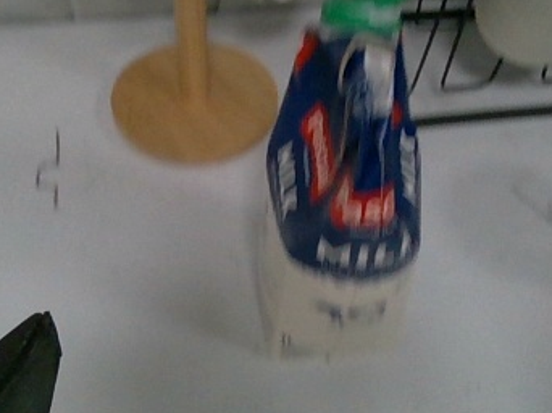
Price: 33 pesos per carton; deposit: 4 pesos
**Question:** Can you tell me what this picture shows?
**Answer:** A blurry view of a white surface holding a milk container with a blue label and green top, with a round wooden base with a post and part of a black wire rack behind it.

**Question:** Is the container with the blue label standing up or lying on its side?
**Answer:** It is standing upright.

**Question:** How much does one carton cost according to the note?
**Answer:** One carton costs 33 pesos.

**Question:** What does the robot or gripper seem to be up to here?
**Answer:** It seems to be moving toward or around a container on a white surface, perhaps to pick it up.

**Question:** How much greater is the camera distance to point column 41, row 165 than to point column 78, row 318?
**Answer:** 6.5 cm

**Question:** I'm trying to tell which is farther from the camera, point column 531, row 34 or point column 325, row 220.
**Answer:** point column 531, row 34

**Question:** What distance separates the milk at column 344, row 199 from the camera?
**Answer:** 23.9 cm

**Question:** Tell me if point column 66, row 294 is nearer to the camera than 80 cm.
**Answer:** yes

